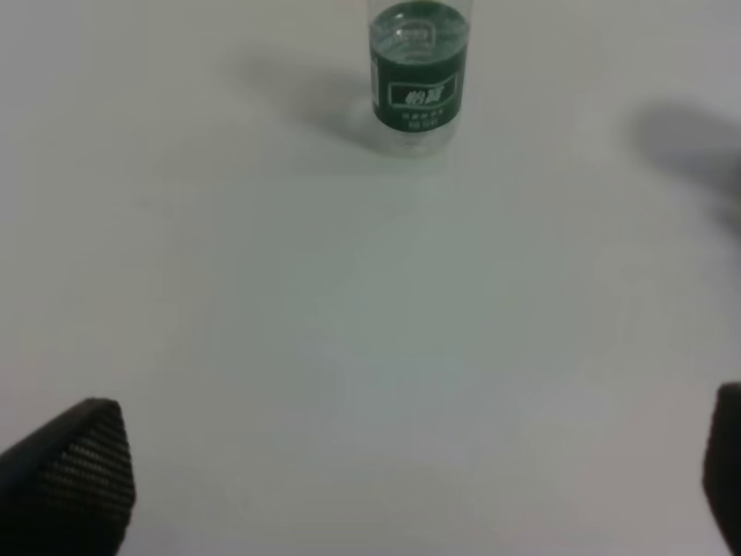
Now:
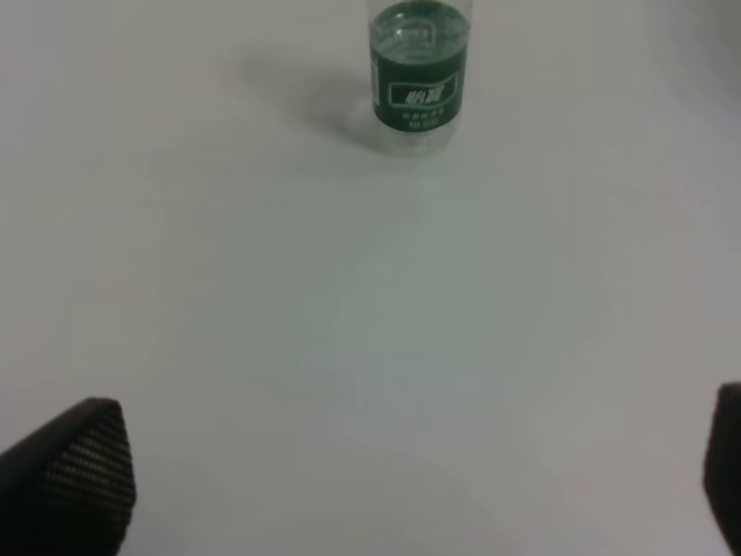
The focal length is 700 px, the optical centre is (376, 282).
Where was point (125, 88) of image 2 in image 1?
[124, 88]
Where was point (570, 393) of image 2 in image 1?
[569, 394]
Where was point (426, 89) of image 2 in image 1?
[426, 90]
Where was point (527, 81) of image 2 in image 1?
[527, 81]
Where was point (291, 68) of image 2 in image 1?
[290, 68]
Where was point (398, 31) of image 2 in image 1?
[398, 32]
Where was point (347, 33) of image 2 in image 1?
[347, 32]
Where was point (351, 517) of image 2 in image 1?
[350, 518]
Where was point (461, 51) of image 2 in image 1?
[461, 51]
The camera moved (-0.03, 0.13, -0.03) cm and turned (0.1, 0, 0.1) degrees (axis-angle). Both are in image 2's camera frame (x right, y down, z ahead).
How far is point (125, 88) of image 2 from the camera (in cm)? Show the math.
Same point in image 1: (124, 88)
Lens distortion: small
Without the rotation = (124, 88) rotated by (-0.1, 0, -0.1) degrees = (124, 90)
Disparity in y = 90 - 88 = 2 px, too small to triangulate
Depth by eye ~ 51.6 cm
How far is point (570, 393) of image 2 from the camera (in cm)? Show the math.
Same point in image 1: (569, 394)
Lens distortion: small
Without the rotation = (569, 394) rotated by (-0.1, 0, -0.1) degrees = (569, 395)
Disparity in y = 395 - 393 = 2 px, too small to triangulate
Depth by eye ~ 36.4 cm
